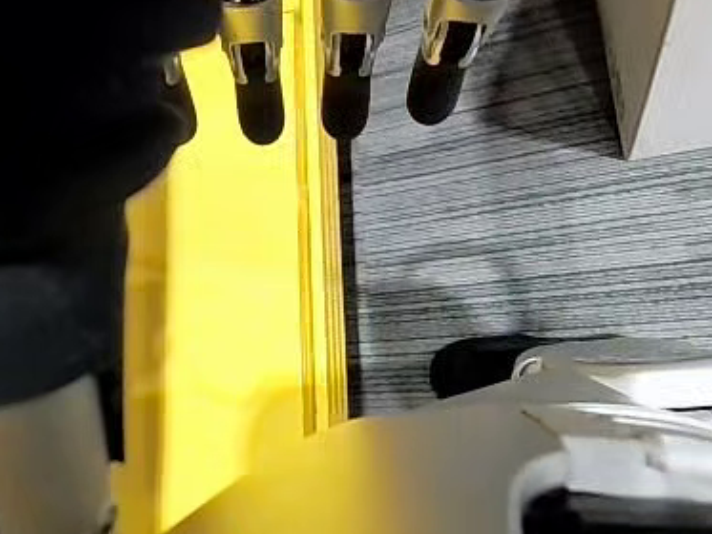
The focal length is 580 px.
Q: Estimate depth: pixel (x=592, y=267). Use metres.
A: 0.546
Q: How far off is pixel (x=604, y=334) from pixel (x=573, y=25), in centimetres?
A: 30.0
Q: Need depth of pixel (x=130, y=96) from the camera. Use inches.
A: 2.1
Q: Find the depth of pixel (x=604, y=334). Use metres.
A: 0.540
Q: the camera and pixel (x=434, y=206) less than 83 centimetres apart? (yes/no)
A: Yes
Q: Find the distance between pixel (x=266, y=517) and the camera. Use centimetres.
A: 9.0
